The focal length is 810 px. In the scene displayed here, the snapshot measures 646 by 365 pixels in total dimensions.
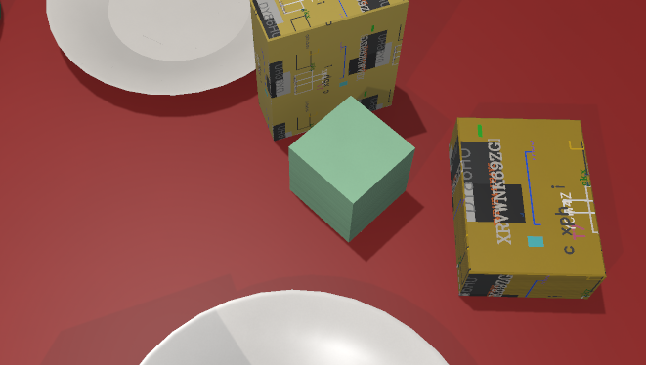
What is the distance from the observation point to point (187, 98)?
0.492 meters

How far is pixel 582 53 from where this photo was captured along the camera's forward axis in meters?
0.514

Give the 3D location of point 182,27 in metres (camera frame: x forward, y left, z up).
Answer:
(0.513, 0.090, 0.099)

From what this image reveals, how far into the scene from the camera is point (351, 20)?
0.406 metres

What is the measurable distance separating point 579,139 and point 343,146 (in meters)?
0.131

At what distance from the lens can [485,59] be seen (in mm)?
511

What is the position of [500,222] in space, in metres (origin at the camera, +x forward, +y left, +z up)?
(0.419, -0.092, -0.020)

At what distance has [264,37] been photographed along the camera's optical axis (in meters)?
0.402

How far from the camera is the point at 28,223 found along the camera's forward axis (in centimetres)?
44.8

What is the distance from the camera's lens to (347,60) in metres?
0.434

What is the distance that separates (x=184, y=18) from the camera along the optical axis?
51.7cm

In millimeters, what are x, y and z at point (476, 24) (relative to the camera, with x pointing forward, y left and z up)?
(524, -99, 102)

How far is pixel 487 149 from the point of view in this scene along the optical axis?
0.440 m
